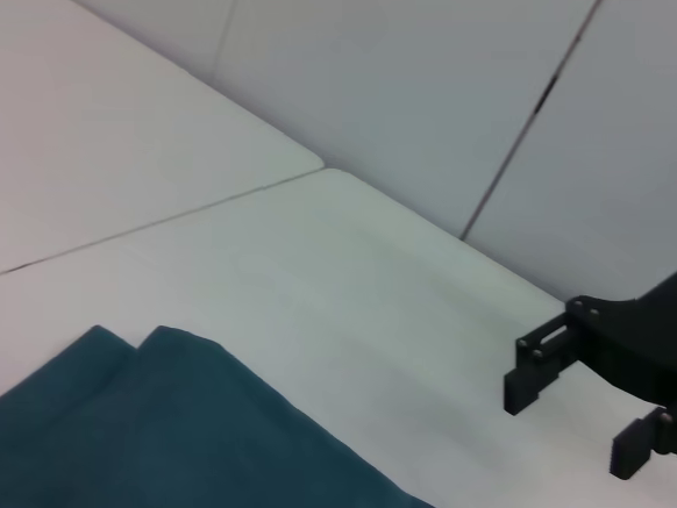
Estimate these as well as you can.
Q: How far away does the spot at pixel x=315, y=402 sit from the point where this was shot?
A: about 46.5 centimeters
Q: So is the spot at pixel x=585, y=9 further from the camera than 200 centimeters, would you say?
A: nope
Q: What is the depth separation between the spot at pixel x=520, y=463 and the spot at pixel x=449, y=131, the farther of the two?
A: about 29.9 centimeters
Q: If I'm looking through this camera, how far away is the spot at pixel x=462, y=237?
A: about 83.2 centimeters
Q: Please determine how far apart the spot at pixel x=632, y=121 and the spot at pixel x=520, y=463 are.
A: about 39.1 centimeters
